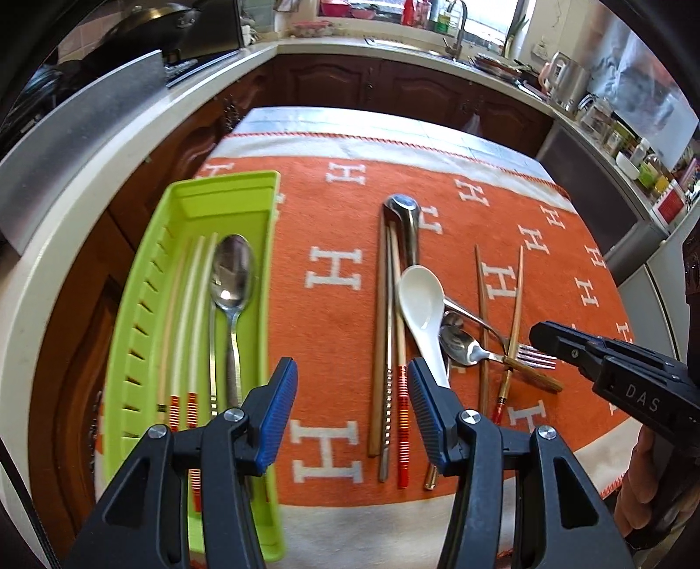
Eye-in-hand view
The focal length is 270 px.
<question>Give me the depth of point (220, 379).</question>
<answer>approx. 174 mm</answer>
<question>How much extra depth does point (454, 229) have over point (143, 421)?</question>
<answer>approx. 142 mm</answer>
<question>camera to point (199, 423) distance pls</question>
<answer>approx. 154 mm</answer>
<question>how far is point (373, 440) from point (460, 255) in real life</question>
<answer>approx. 199 mm</answer>
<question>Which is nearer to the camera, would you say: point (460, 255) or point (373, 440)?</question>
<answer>point (373, 440)</answer>
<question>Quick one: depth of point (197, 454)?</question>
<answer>approx. 62 mm</answer>
